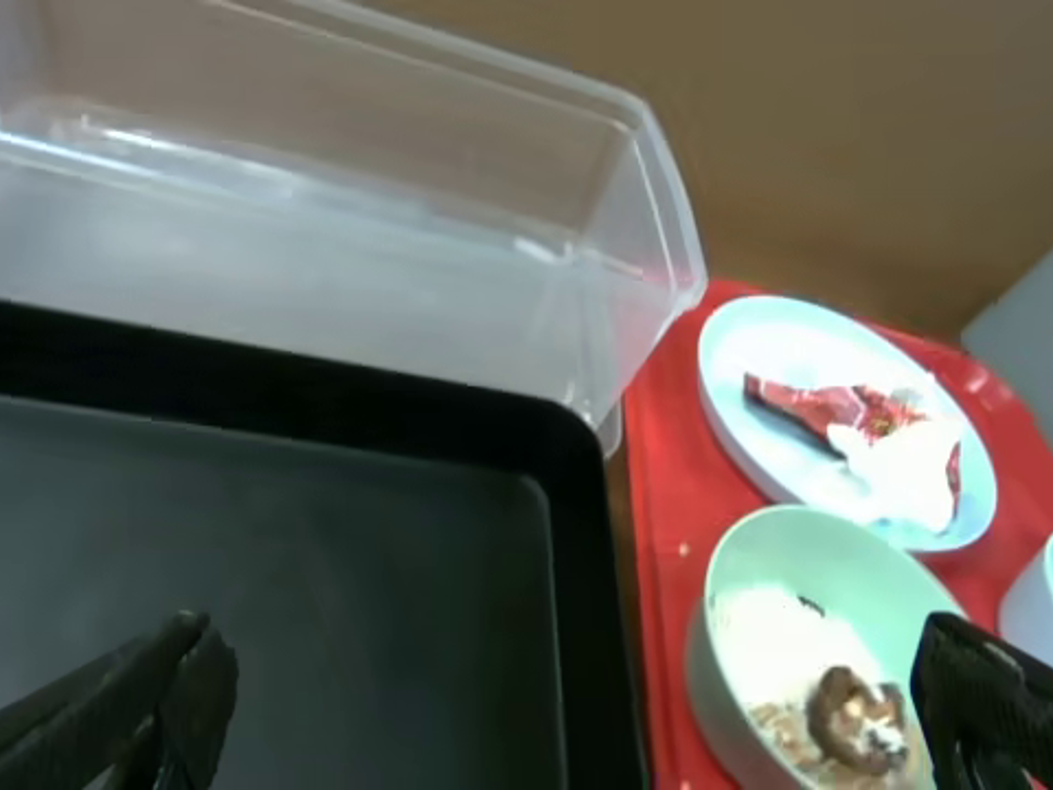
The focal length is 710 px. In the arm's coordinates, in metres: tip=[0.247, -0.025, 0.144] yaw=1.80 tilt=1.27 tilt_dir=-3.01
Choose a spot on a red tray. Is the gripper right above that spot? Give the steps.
Red tray: pixel (692, 492)
Going straight down, the gripper lands: below the image
Gap right in the image ≈ 0.112 m
Gap up in the image ≈ 0.167 m
Image right, in the arm's axes = (cos(yaw), sin(yaw)) = (cos(1.80), sin(1.80)) = (-0.227, 0.974)
Image up, in the arm's axes = (-sin(yaw), cos(yaw)) = (-0.974, -0.227)
Move = gap right × image right + gap up × image up = 0.112 × (-0.227, 0.974) + 0.167 × (-0.974, -0.227) = (-0.188, 0.071) m
Target = tip + move = (0.247, -0.025) + (-0.188, 0.071) = (0.059, 0.046) m
Distance to move = √((-0.188)² + 0.071²) = 0.201 m
Lined up (within 0.02 m)? 0.201 ≥ 0.02, so no
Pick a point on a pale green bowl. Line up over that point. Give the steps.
Pale green bowl: pixel (795, 547)
Going straight down, the gripper lands: below the image
Gap right in the image ≈ 0.143 m
Gap up in the image ≈ 0.127 m
Image right, in the arm's axes = (cos(yaw), sin(yaw)) = (cos(1.80), sin(1.80)) = (-0.227, 0.974)
Image up, in the arm's axes = (-sin(yaw), cos(yaw)) = (-0.974, -0.227)
Move = gap right × image right + gap up × image up = 0.143 × (-0.227, 0.974) + 0.127 × (-0.974, -0.227) = (-0.156, 0.110) m
Target = tip + move = (0.247, -0.025) + (-0.156, 0.110) = (0.091, 0.085) m
Distance to move = √((-0.156)² + 0.110²) = 0.191 m
Lined up before the move (within 0.02 m)? 0.191 ≥ 0.02, so no
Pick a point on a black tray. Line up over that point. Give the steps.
Black tray: pixel (130, 472)
Going straight down, the gripper lands: below the image
Gap right in the image ≈ -0.116 m
Gap up in the image ≈ 0.116 m
Image right, in the arm's axes = (cos(yaw), sin(yaw)) = (cos(1.80), sin(1.80)) = (-0.227, 0.974)
Image up, in the arm's axes = (-sin(yaw), cos(yaw)) = (-0.974, -0.227)
Move = gap right × image right + gap up × image up = -0.116 × (-0.227, 0.974) + 0.116 × (-0.974, -0.227) = (-0.087, -0.139) m
Target = tip + move = (0.247, -0.025) + (-0.087, -0.139) = (0.160, -0.164) m
Distance to move = √((-0.087)² + (-0.139)²) = 0.164 m
Lined up before the move (within 0.02 m)? 0.164 ≥ 0.02, so no
